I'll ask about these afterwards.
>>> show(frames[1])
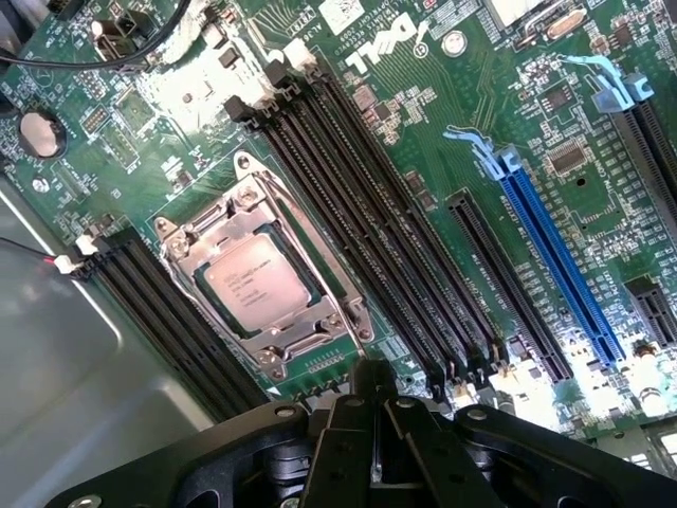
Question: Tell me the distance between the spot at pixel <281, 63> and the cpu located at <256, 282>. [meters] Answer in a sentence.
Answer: The real-world distance between the spot at pixel <281, 63> and the cpu located at <256, 282> is approximately 0.094m.

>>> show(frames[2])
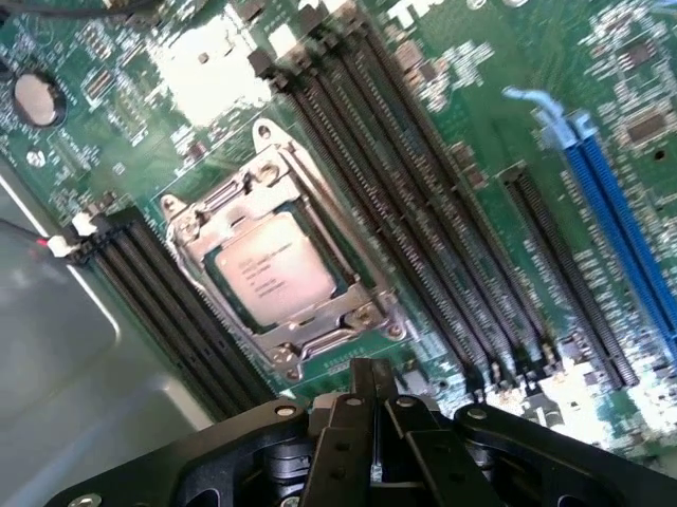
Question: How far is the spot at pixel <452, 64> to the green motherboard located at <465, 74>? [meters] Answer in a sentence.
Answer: Going straight from the spot at pixel <452, 64> to the green motherboard located at <465, 74> covers 0.005m.

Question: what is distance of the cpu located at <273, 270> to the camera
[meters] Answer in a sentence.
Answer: Relative to the camera, the cpu located at <273, 270> sits at a depth of 0.172m.

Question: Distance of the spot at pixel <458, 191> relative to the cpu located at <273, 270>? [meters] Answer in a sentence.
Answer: The distance of the cpu located at <273, 270> from the spot at pixel <458, 191> is about 0.079m.

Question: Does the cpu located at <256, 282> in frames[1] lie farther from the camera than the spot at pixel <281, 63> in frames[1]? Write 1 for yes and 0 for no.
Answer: 1

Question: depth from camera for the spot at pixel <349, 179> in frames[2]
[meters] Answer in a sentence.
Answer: The distance between the lens and the spot at pixel <349, 179> in frames[2] is 0.154m.

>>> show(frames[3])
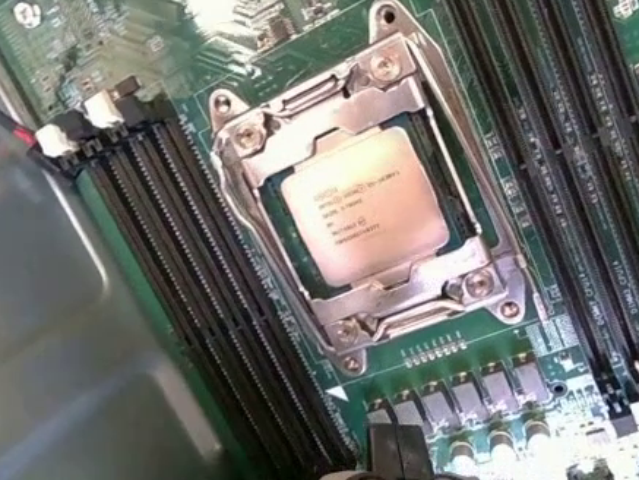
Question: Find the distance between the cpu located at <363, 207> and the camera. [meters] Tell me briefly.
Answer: The cpu located at <363, 207> is at a depth of 0.176m.

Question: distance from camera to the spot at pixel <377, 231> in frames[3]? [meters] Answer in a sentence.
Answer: Seen from the camera, the spot at pixel <377, 231> in frames[3] lies at a depth of 0.176m.

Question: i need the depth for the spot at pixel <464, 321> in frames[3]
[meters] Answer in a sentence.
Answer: The distance from the camera to the spot at pixel <464, 321> in frames[3] is 0.184m.

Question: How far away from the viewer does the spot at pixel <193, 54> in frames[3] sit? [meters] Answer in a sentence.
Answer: The spot at pixel <193, 54> in frames[3] has a depth from the camera of 0.186m.

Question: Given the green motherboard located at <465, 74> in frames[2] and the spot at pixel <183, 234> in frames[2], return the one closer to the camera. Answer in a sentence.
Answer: Of the green motherboard located at <465, 74> in frames[2] and the spot at pixel <183, 234> in frames[2], nearest the camera position is the green motherboard located at <465, 74> in frames[2].

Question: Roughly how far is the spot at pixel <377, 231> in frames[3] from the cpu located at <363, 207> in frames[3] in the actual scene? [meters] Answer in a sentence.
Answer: The spot at pixel <377, 231> in frames[3] and the cpu located at <363, 207> in frames[3] sit about 0.009m from each other.

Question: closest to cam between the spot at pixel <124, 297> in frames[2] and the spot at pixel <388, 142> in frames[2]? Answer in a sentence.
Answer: Of the spot at pixel <124, 297> in frames[2] and the spot at pixel <388, 142> in frames[2], the lower depth value goes to the spot at pixel <388, 142> in frames[2].

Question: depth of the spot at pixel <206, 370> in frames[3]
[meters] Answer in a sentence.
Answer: The spot at pixel <206, 370> in frames[3] sits 0.211m from the camera.

